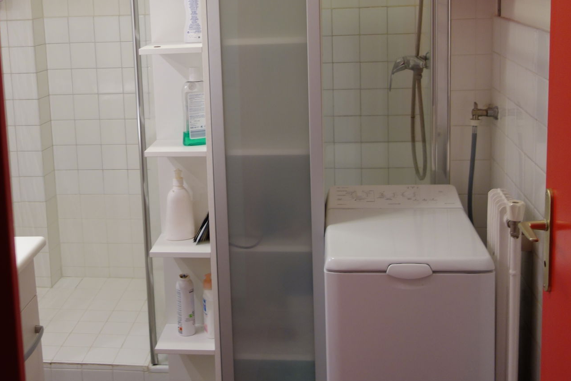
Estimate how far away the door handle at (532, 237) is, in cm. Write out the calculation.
Edge pixels: (546, 189), (544, 291)
Physical size ~ 18.2 cm
Size in pixels = sqrt((546 - 544)**2 + (291 - 189)**2) = 102 px
Focal length ~ 830 px
Distance from the camera = focal length * physical size / size in pixels = 830 * 18.2 / 102 = 148.1 cm
